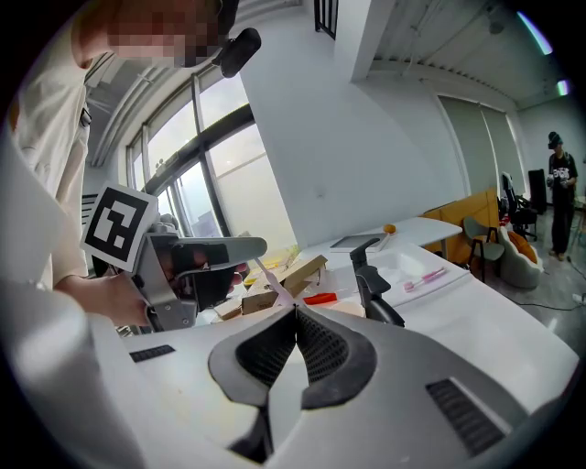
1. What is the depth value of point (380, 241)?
80.2 cm
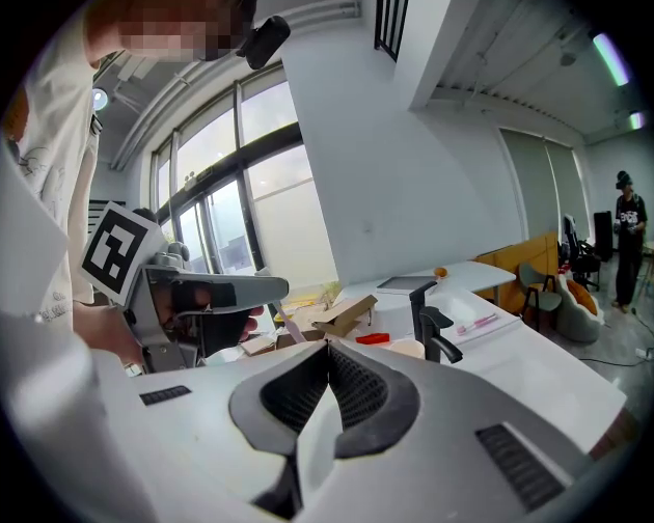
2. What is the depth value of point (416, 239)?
136.5 cm
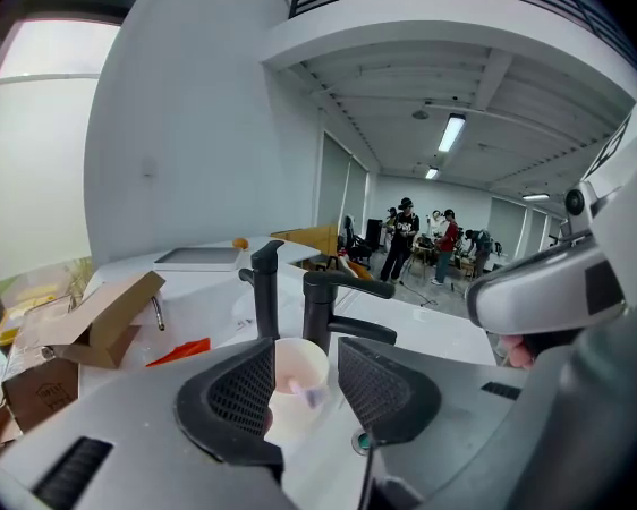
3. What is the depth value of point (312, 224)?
254.9 cm
